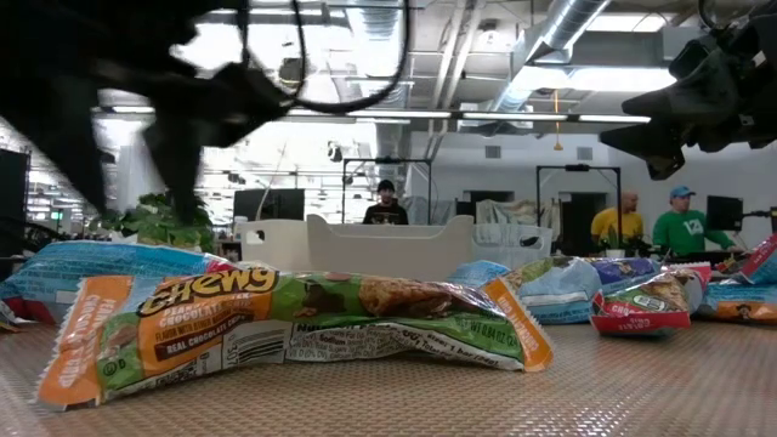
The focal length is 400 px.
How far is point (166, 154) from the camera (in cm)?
19.9
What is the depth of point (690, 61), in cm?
39.6
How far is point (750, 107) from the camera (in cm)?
31.0
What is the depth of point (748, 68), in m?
0.32
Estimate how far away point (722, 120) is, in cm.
33.0
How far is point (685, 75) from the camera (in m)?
0.41
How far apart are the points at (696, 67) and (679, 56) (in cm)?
2.1
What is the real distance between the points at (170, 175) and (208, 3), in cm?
8.6
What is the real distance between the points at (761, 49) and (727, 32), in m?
0.08
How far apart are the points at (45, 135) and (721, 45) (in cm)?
50.6
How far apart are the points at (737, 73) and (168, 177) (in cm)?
42.4
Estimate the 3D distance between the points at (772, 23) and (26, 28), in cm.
45.2
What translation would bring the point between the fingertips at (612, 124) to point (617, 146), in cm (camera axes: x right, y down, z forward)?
1.8, 1.7, 2.2
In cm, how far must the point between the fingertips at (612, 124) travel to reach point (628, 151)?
4.3
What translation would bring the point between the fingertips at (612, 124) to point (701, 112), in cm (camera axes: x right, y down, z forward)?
4.5, 0.2, -5.2
